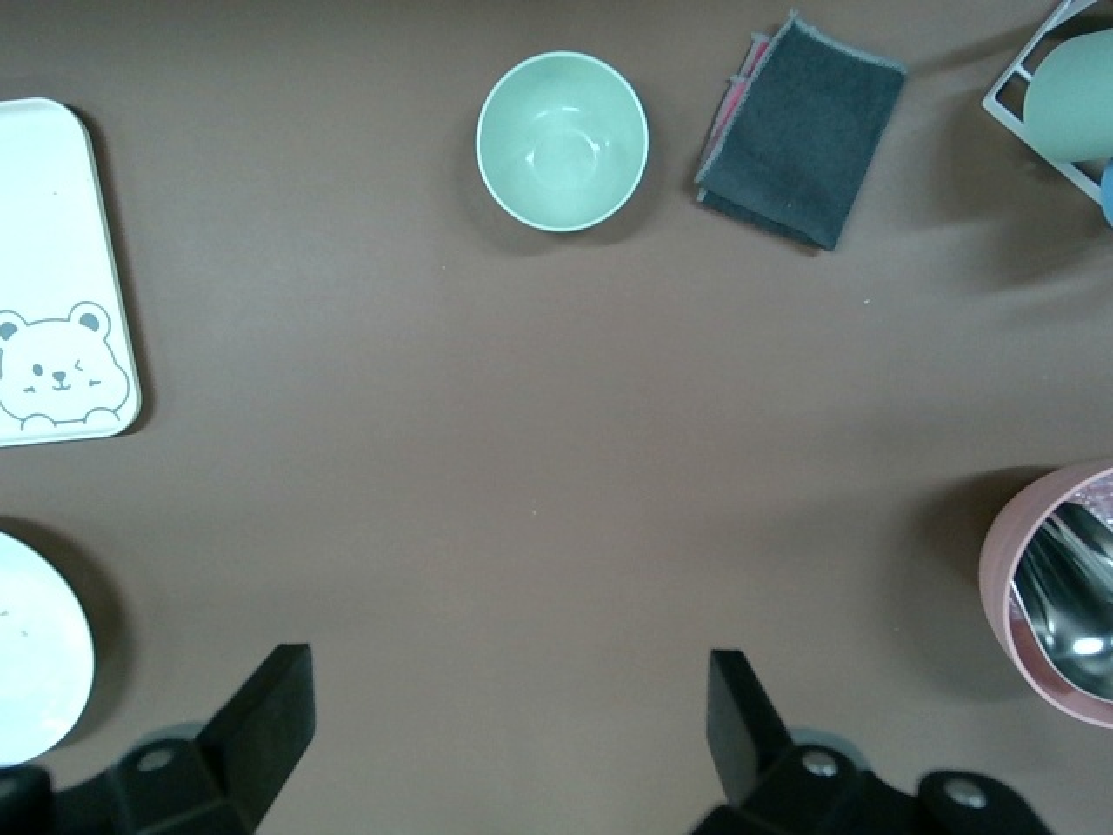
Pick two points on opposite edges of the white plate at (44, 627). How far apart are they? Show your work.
Actual span ≈ 16.1 cm
Edge pixels: (46, 564), (46, 750)
Apparent span = 750 − 564 = 186 px
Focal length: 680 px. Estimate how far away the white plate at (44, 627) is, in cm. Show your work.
Depth = focal length × actual span ÷ apparent span = 680 × 16.1 ÷ 186 = 58.9 cm
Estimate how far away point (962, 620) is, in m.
0.565
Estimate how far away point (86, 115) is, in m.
0.532
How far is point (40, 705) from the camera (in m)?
0.582
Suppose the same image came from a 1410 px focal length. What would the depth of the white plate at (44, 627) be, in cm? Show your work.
Depth = focal length × actual span ÷ apparent span = 1410 × 16.1 ÷ 186 = 122.0 cm
